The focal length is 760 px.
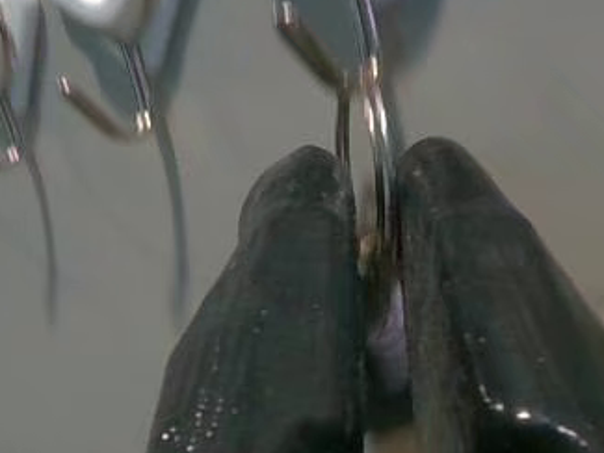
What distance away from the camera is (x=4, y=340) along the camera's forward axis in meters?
0.26

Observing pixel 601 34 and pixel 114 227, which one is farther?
pixel 114 227

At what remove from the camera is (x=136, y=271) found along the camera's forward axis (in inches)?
7.43

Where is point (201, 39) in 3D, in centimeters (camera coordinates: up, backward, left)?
(3.7, -14.6, 2.0)

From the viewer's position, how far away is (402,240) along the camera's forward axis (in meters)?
0.09

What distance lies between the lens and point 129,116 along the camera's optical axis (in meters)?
0.17

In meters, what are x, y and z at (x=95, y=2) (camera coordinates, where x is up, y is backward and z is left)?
(0.046, -0.149, 0.042)

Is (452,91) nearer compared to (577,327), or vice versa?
(577,327)

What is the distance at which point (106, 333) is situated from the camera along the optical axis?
208 millimetres

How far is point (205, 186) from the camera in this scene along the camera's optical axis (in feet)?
0.53

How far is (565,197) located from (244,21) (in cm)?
6.6

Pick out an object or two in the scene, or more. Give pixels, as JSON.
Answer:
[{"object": "metal key ring", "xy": [378, 134]}]

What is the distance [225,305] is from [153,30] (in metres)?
0.10

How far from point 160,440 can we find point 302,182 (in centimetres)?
3.6

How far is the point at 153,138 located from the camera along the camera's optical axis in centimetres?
16.7

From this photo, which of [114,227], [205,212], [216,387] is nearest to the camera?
[216,387]

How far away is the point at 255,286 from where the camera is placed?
0.231ft
